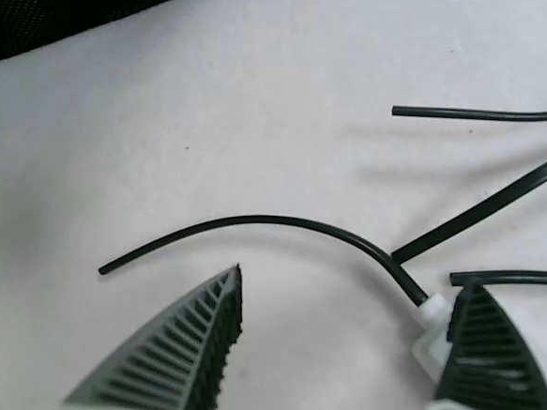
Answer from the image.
in the picture how much farther away point column 464, row 198 is than point column 539, row 371
(Unit: cm) Answer: 7.0 cm
Which lies at the greater depth: point column 77, row 311 or point column 309, row 2? Answer: point column 309, row 2
depth of point column 422, row 239
(Unit: cm) Answer: 14.5 cm
Camera-to-point column 541, row 103 range (cm)? Answer: 15.8 cm
If you measured straight from point column 464, row 198 to point column 541, row 103 with a ruler, what would you get (cm)? Answer: 4.7 cm
What distance is point column 464, row 220 from the camera at (cm)? Answer: 13.9 cm
